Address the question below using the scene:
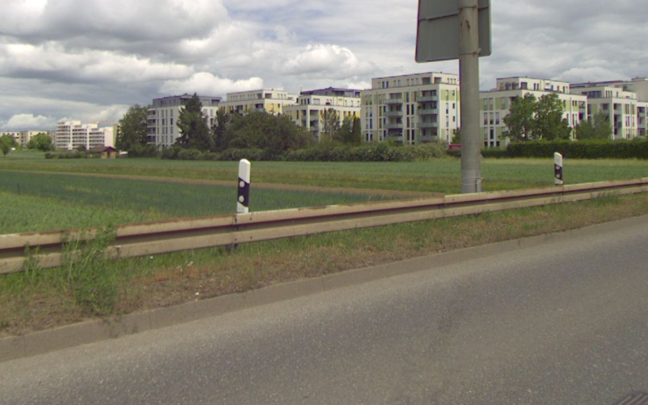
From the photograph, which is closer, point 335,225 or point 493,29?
point 335,225

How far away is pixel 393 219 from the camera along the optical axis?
893 centimetres

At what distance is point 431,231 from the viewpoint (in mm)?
8601

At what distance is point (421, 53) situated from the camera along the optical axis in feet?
38.5

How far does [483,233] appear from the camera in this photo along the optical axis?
9.00 metres

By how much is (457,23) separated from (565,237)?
364 cm

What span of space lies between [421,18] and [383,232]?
4997 mm

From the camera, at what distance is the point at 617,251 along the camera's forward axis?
371 inches

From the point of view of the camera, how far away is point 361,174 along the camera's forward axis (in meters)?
58.7

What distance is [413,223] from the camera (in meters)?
9.04

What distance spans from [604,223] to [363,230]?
17.1 feet

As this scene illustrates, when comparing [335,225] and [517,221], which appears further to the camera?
[517,221]

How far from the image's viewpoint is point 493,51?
1073cm

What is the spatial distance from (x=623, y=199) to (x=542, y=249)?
5.47m

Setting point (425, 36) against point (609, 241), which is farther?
point (425, 36)

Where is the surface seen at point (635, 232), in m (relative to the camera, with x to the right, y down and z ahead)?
(4.83, 0.40, 11.41)

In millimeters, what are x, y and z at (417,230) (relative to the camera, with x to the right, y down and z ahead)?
(1106, 309, 8456)

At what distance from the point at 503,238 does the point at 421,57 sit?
388 cm

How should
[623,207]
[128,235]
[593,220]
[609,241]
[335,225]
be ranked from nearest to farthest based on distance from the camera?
[335,225]
[609,241]
[593,220]
[623,207]
[128,235]

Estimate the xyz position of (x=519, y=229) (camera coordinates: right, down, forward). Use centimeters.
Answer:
(260, 31, 958)

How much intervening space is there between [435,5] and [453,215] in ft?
12.5

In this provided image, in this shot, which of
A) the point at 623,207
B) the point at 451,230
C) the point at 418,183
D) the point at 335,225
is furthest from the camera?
the point at 418,183

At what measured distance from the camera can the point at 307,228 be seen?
7.67 metres
